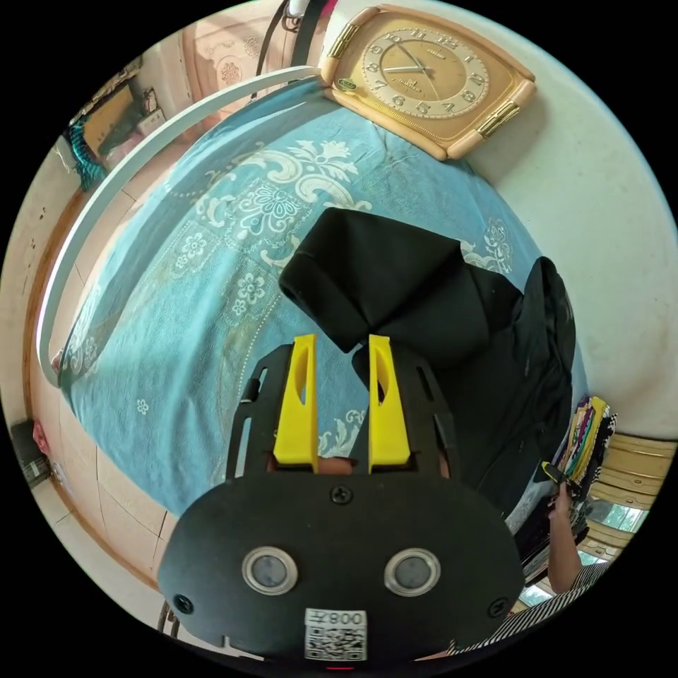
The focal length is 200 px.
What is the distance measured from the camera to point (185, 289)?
0.727 feet

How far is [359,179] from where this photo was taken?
279mm

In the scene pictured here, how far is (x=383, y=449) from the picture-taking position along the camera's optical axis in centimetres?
6.5

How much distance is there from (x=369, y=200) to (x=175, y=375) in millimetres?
403

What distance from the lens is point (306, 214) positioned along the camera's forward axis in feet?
0.855

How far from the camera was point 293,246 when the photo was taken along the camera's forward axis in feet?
0.843

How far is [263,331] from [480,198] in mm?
556

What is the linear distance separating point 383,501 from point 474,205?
540 mm

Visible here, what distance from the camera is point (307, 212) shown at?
0.261m

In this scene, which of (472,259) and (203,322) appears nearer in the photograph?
(203,322)

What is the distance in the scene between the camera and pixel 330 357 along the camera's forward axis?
270 millimetres

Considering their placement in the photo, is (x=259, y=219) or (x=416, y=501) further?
(x=259, y=219)

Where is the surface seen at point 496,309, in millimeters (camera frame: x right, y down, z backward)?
(271, -62, -288)

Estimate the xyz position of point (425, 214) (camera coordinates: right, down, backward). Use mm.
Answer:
(151, -239, -301)

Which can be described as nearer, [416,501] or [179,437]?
[416,501]

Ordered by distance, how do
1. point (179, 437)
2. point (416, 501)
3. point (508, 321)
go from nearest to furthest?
point (416, 501) < point (179, 437) < point (508, 321)

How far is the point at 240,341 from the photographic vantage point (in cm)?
24.3

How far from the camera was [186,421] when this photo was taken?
21.9cm

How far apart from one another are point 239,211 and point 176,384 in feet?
0.883

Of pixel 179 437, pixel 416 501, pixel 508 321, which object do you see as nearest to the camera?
pixel 416 501

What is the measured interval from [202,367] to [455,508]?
0.292 metres

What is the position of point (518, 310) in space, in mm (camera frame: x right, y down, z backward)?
(338, -66, -290)

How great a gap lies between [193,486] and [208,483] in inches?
1.29
